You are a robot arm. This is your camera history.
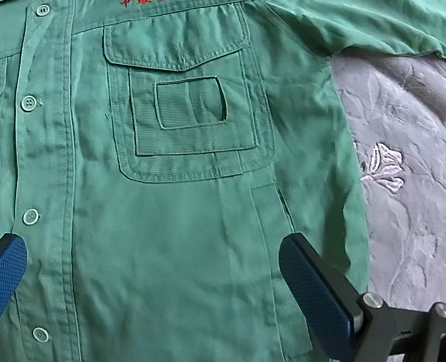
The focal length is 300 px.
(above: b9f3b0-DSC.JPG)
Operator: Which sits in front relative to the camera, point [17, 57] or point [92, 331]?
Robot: Point [92, 331].
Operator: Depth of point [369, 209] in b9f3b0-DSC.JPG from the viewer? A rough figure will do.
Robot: Around 251 millimetres.
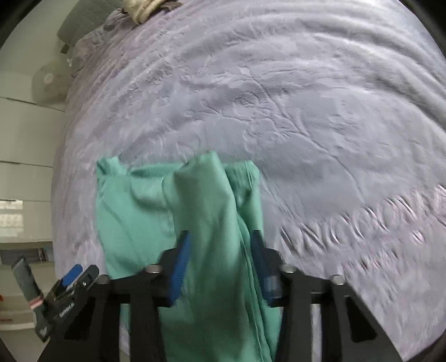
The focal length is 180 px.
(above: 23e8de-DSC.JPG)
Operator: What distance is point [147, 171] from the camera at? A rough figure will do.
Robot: Around 198 millimetres.
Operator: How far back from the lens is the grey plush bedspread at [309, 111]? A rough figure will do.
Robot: Around 134 millimetres.
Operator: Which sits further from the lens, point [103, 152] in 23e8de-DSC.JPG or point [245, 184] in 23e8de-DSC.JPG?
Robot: Point [103, 152] in 23e8de-DSC.JPG.
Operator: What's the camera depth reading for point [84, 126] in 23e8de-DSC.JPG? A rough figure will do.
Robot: Around 363 millimetres.
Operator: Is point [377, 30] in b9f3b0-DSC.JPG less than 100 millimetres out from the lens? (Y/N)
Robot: N.
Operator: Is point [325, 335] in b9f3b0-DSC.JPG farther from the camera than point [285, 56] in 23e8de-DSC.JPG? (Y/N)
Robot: N.
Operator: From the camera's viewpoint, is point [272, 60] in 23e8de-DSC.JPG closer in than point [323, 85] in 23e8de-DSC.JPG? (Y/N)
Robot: N.
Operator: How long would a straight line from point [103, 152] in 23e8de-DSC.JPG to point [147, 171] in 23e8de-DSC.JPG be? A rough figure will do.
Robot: Around 169 millimetres.
